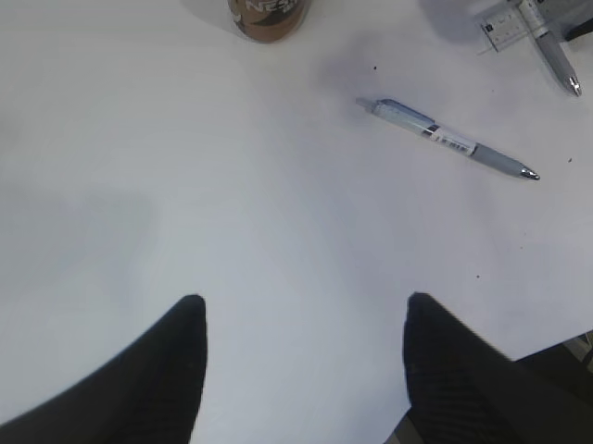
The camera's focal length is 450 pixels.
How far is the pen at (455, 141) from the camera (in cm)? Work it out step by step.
Real size ≈ 14.5 cm
Edges: (366, 99), (538, 180)
Apparent size = √((538 - 366)² + (180 - 99)²) = 190 px
Depth = focal length × real size / apparent size = 450 × 14.5 / 190 = 34.3 cm
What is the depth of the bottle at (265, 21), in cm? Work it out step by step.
Real size ≈ 5.0 cm
Edges: (234, 21), (301, 21)
Apparent size = 301 - 234 = 67 px
Depth = focal length × real size / apparent size = 450 × 5.0 / 67 = 33.6 cm
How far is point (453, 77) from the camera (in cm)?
36.0
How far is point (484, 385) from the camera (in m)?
0.077
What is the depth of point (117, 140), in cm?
35.8
